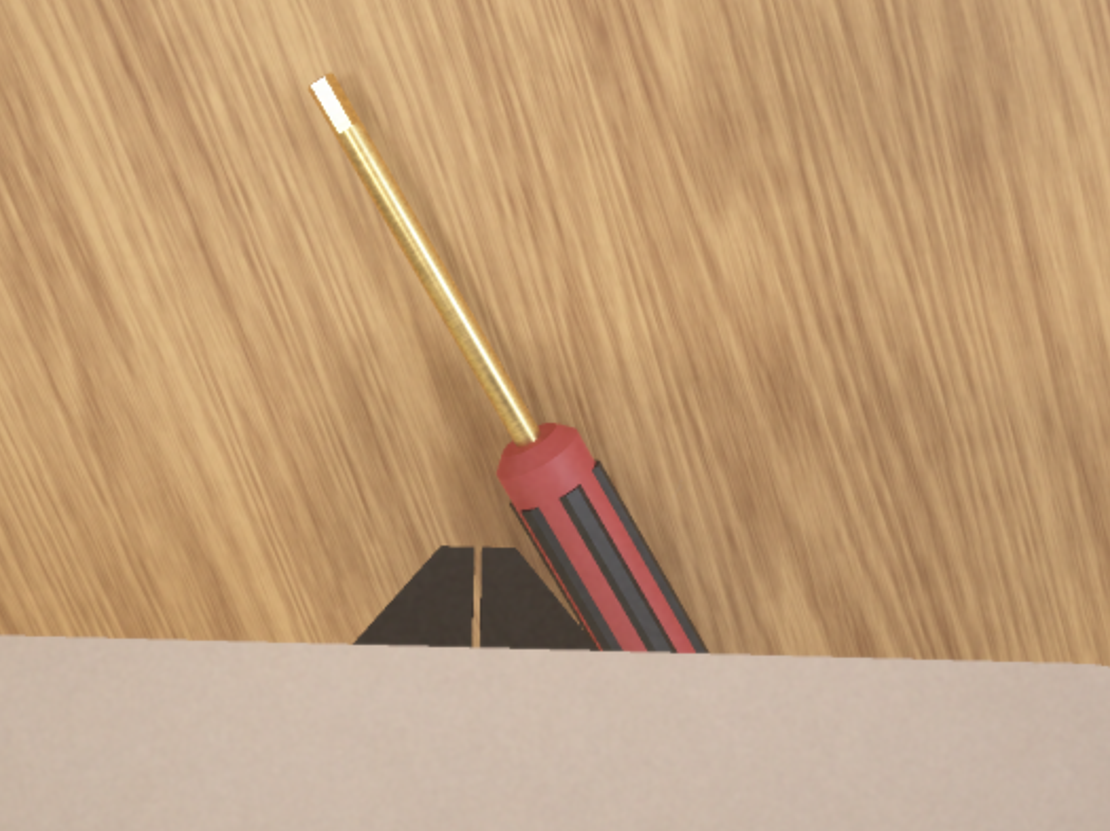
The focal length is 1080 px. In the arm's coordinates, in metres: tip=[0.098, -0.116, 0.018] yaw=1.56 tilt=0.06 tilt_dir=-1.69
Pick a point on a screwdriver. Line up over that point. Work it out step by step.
Screwdriver: pixel (540, 455)
Where the gripper would land: (496, 451)
Error right in the picture ≈ 0.009 m
Error up in the picture ≈ 0.006 m
Picture right, in the arm's axes = (cos(yaw), sin(yaw)) = (cos(1.56), sin(1.56)) = (0.011, 1.000)
Picture up, in the arm's axes = (-sin(yaw), cos(yaw)) = (-1.000, 0.011)
Move = error right · picture right + error up · picture up = 0.009 · (0.011, 1.000) + 0.006 · (-1.000, 0.011) = (-0.006, 0.009) m
Target = tip + move = (0.098, -0.116) + (-0.006, 0.009) = (0.092, -0.107) m
Length of the move = √((-0.006)² + 0.009²) = 0.011 m
Lined up before moving (within 0.02 m)? 0.011 < 0.02, so yes
